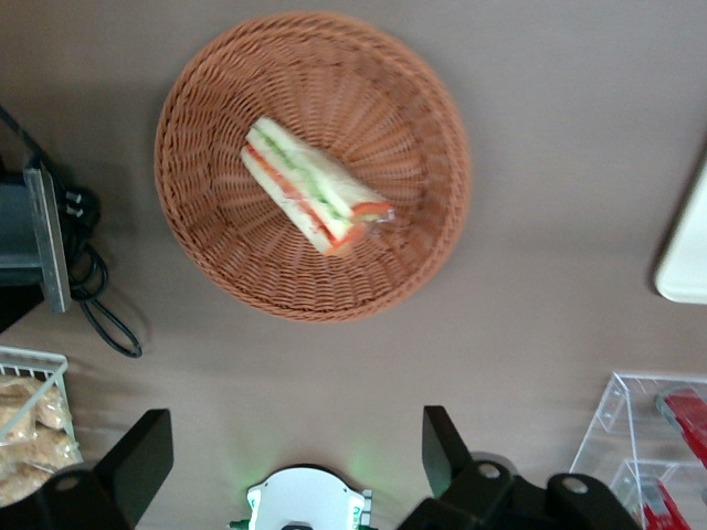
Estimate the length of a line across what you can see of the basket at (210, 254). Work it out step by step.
Real span ~ 29.0 cm
Opposite edges: (155, 167), (470, 167)
Span in pixels = 470 - 155 = 315 px
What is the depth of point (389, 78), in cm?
37.5
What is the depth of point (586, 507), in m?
0.091
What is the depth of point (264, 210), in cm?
45.2
